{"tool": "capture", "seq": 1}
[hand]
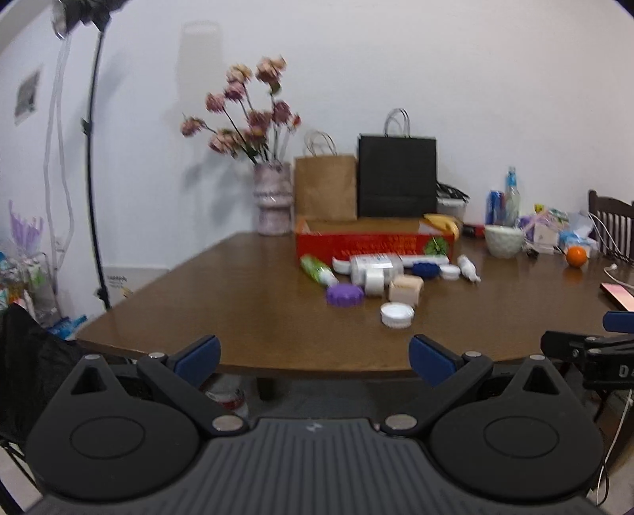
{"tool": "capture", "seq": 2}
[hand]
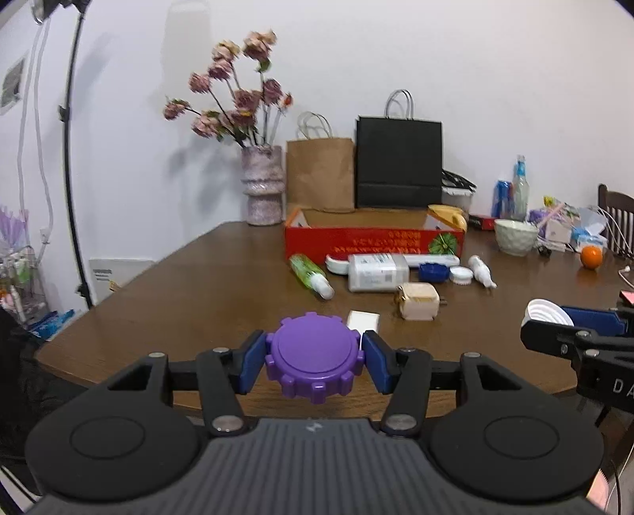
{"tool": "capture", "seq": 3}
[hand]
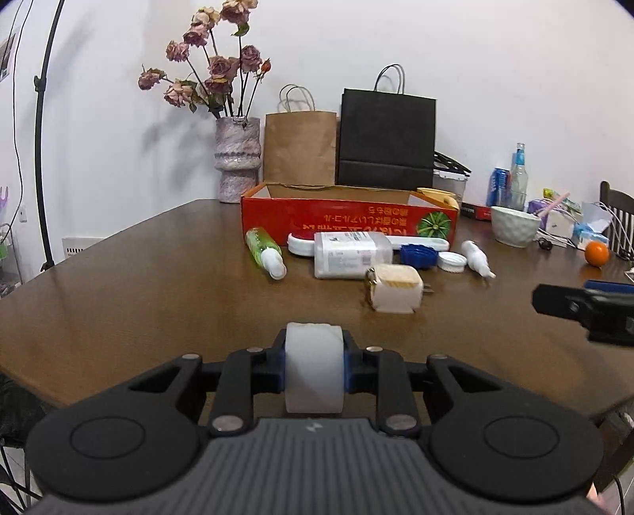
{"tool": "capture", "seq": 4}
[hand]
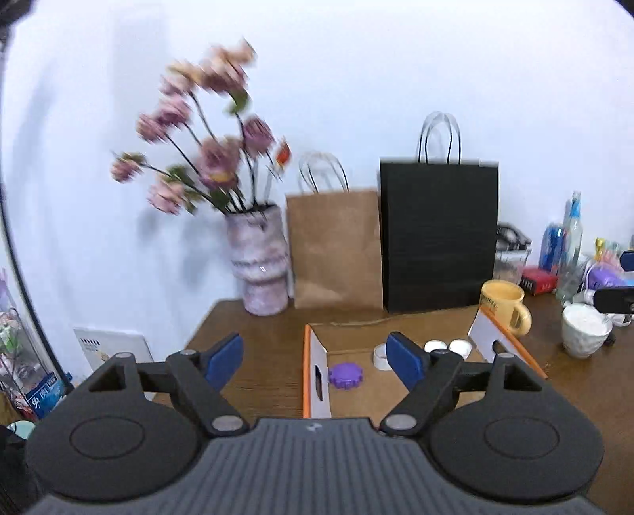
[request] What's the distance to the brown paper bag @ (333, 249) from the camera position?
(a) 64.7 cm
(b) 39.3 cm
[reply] a
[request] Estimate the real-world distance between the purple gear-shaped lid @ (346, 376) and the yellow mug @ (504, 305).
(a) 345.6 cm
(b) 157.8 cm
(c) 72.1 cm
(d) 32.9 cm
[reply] d
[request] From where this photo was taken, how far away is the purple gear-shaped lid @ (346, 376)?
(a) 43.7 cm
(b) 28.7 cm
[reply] a
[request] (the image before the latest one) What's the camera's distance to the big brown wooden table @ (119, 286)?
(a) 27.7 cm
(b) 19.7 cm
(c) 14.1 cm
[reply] a
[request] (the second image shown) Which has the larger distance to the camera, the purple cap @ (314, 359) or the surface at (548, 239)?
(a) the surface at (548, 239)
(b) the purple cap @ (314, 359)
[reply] a
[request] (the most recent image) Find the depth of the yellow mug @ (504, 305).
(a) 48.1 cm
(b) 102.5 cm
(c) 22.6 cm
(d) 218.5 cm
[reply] a
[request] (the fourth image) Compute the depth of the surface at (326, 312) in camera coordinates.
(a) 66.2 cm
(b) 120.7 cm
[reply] a
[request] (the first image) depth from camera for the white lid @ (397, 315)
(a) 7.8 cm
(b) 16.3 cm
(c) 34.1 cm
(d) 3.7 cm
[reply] c
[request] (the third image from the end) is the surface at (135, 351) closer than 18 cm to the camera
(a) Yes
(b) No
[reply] b
